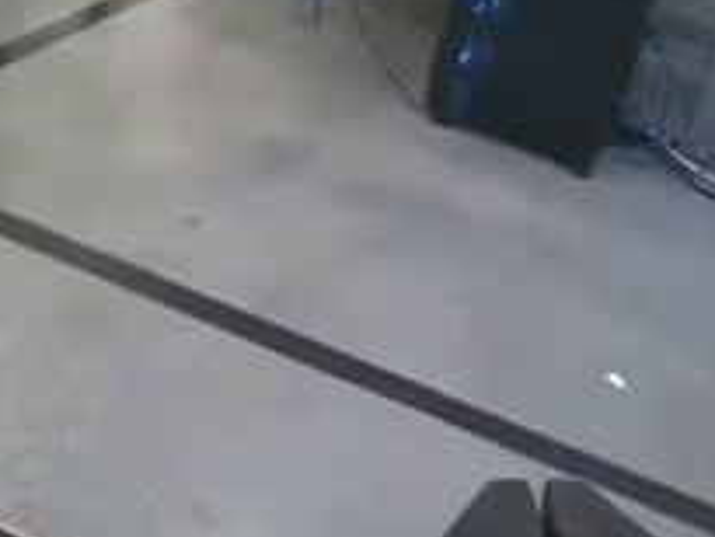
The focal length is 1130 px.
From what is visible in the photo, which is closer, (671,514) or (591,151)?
(671,514)

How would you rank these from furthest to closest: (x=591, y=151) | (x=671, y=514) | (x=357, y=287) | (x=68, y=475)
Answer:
1. (x=591, y=151)
2. (x=357, y=287)
3. (x=671, y=514)
4. (x=68, y=475)

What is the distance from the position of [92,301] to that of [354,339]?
462mm

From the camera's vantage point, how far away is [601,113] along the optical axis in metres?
2.821

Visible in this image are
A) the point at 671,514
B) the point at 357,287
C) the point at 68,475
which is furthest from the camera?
the point at 357,287

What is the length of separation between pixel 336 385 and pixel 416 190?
769mm

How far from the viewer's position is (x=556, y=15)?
9.070 feet

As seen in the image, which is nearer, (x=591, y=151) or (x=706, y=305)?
(x=706, y=305)

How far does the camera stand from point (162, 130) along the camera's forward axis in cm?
256.6

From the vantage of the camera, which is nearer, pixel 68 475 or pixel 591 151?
pixel 68 475

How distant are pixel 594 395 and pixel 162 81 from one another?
4.273 ft

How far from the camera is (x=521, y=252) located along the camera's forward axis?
8.090ft

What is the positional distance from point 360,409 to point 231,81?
1190 millimetres

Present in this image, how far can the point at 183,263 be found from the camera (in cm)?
216.8

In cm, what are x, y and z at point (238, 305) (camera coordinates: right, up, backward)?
(-21.1, -6.9, -208.8)

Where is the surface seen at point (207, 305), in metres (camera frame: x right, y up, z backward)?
(-0.264, -0.068, -2.067)

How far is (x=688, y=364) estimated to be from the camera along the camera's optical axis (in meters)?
2.241

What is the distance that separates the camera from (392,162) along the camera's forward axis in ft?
8.839

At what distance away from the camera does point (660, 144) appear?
3.013 metres

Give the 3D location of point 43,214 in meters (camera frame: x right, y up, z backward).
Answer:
(-0.586, 0.098, -2.206)

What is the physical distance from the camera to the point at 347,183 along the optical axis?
255.2cm

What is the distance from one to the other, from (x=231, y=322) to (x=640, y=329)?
2.760 ft

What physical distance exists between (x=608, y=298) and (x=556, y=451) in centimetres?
56.3
